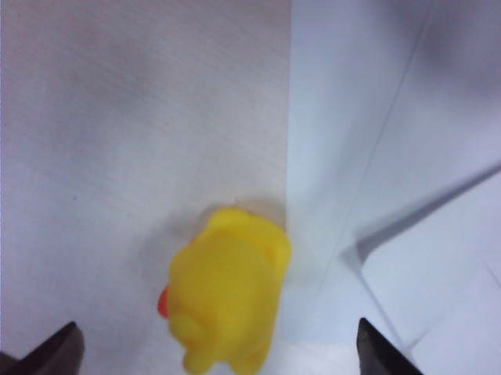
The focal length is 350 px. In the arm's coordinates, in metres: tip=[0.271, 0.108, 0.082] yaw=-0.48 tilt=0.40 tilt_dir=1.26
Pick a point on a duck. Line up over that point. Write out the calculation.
Duck: at (226, 300)
Spot straight below the gripper: (221, 324)
Offset right in the image ≈ 0.000 m
Offset up in the image ≈ 0.006 m
Image right, in the arm's axes = (cos(yaw), sin(yaw)) = (cos(-0.48), sin(-0.48)) = (0.887, -0.462)
Image up, in the arm's axes = (-sin(yaw), cos(yaw)) = (0.462, 0.887)
Move = offset right × image right + offset up × image up = 0.000 × (0.887, -0.462) + 0.006 × (0.462, 0.887) = (0.003, 0.005) m
New position = tip + move = (0.271, 0.108) + (0.003, 0.005) = (0.274, 0.113) m
Length of the move = √(0.003² + 0.005²) = 0.006 m
Lined up already (within 0.02 m)? 0.006 < 0.02, so yes
